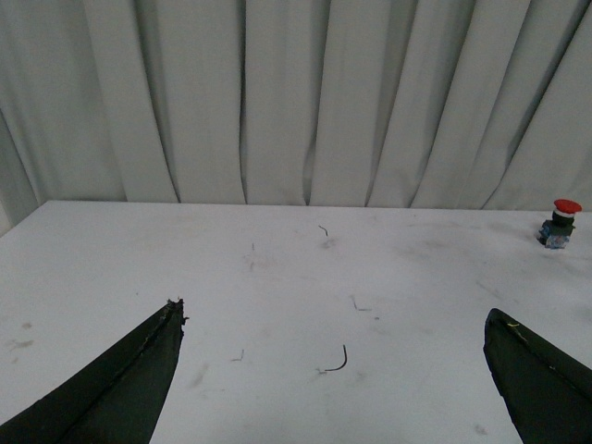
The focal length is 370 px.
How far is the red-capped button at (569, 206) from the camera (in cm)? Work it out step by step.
Real size ≈ 3.7 cm
Endpoints: (555, 206), (580, 206)
Size in the image = 580 - 555 = 25 px
Distance = focal length * real size / size in the image = 370 * 3.7 / 25 = 54.8 cm
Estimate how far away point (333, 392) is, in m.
0.368
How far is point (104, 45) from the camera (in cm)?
51.9
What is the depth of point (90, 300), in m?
0.471
